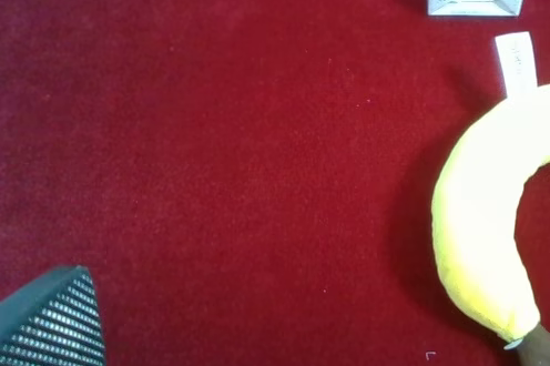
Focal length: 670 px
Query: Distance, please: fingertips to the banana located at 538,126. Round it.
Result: I estimate 0.28 m.
